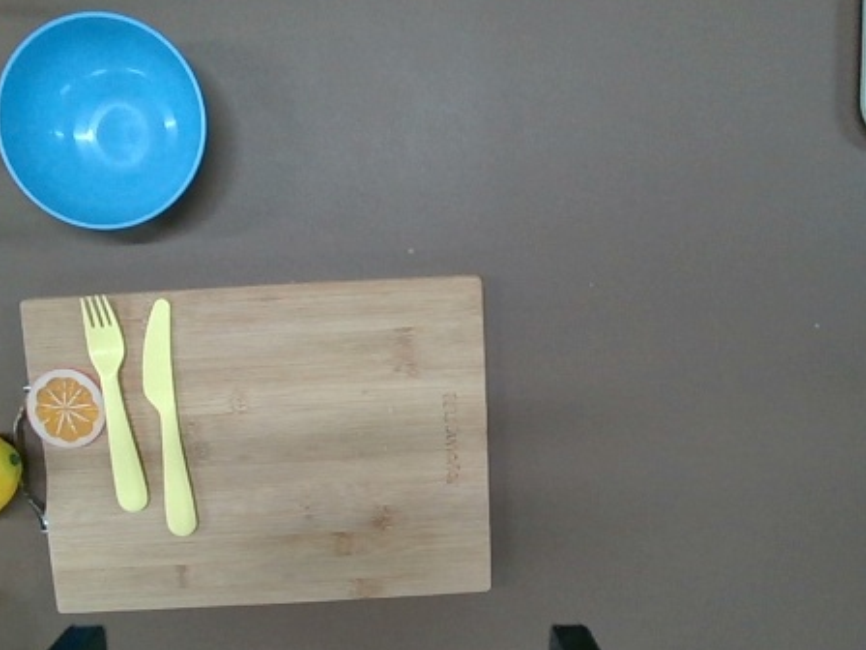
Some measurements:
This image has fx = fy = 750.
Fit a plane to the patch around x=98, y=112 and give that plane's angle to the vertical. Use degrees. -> roughly 73 deg
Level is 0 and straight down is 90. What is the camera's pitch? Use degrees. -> roughly 83 deg
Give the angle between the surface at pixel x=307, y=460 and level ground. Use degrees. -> roughly 1 deg
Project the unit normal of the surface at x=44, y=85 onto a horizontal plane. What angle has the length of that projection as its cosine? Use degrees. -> roughly 35 deg
